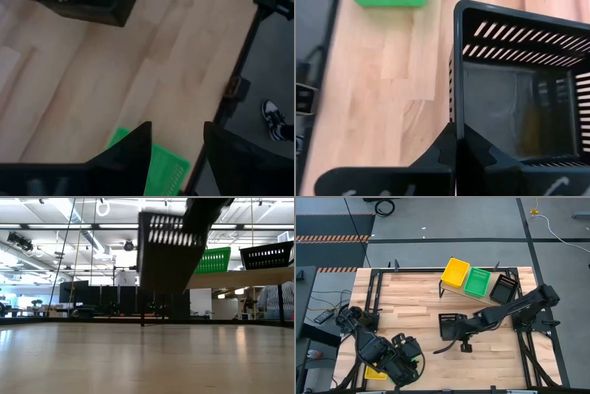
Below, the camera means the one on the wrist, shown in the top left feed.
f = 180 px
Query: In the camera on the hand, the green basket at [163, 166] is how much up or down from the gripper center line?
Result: 0.210 m down.
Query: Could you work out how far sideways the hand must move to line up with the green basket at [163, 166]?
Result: 0.013 m left.
